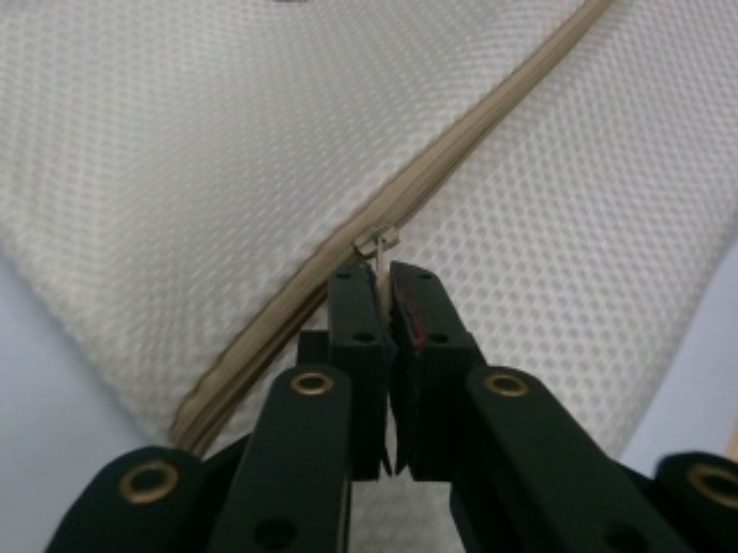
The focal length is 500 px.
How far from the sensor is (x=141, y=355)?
0.099 m

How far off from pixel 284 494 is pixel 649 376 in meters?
0.108

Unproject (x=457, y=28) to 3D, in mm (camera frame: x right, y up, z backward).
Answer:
(30, 86, -175)

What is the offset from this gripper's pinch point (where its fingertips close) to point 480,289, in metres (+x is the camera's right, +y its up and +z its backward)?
(0.027, 0.004, -0.012)

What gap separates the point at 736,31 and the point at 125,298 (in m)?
0.244

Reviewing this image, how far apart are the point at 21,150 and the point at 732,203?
0.727 ft

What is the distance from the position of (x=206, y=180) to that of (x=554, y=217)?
100mm

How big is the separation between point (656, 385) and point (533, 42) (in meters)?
0.112

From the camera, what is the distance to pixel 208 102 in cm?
16.4

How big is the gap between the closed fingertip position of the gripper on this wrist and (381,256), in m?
0.013

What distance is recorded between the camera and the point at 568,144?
167 mm

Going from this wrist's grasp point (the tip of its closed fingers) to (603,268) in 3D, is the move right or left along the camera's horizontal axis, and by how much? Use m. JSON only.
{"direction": "right", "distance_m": 0.062}

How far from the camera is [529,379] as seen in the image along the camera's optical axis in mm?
74

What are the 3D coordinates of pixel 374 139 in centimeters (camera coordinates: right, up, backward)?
(0.1, 3.7, -13.4)

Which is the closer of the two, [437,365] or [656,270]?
[437,365]

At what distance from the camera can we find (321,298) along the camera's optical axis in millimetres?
111

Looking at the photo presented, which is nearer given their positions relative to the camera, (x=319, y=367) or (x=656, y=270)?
(x=319, y=367)

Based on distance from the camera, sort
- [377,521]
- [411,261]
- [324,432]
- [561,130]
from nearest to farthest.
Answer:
[324,432] → [377,521] → [411,261] → [561,130]

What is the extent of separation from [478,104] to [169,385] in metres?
0.113

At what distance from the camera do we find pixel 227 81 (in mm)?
170

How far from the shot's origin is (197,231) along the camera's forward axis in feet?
0.408

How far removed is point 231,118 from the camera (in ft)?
0.527

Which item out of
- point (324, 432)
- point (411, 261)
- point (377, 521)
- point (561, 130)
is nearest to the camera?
point (324, 432)

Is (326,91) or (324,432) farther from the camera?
(326,91)

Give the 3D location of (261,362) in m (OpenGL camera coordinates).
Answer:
(-0.022, -0.017, -0.099)

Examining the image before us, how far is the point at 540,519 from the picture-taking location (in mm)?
51

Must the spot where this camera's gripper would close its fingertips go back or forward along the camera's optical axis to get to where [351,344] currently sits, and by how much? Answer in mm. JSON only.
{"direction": "back", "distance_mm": 36}
